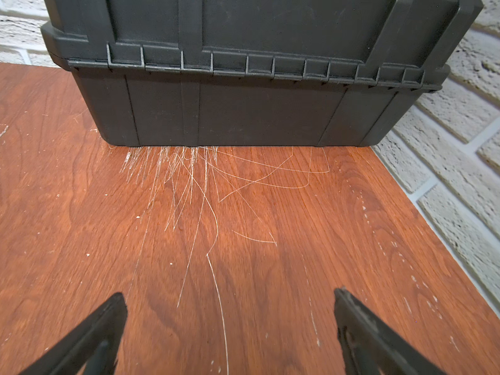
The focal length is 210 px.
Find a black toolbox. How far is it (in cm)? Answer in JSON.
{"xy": [192, 72], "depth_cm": 18.5}
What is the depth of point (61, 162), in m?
0.226
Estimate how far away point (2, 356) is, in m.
0.127
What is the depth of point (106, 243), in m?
0.177
